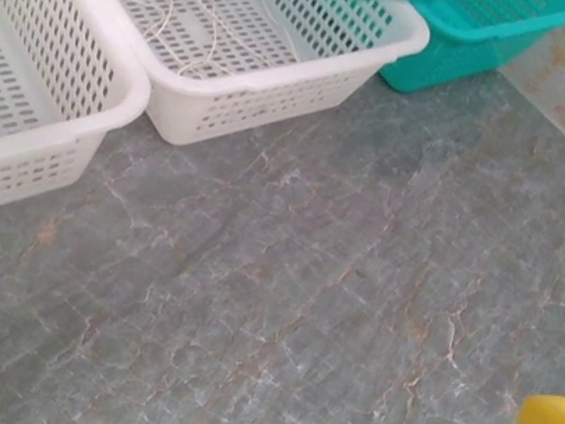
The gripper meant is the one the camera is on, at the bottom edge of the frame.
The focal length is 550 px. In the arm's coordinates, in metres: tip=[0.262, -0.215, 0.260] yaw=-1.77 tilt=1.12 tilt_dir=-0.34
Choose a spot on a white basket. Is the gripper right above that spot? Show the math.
White basket: at (62, 80)
Where the gripper would land: below the image
Error right in the image: about -0.083 m
Error up in the image: about 0.305 m
Image right, in the arm's axes = (cos(yaw), sin(yaw)) = (cos(-1.77), sin(-1.77)) = (-0.198, -0.980)
Image up, in the arm's axes = (-sin(yaw), cos(yaw)) = (0.980, -0.198)
Move = error right * image right + error up * image up = -0.083 * (-0.198, -0.980) + 0.305 * (0.980, -0.198) = (0.315, 0.021) m
Target = tip + move = (0.262, -0.215) + (0.315, 0.021) = (0.577, -0.194) m
Distance to move = sqrt(0.315^2 + 0.021^2) = 0.316 m
Lined up (within 0.02 m)? 0.316 >= 0.02, so no
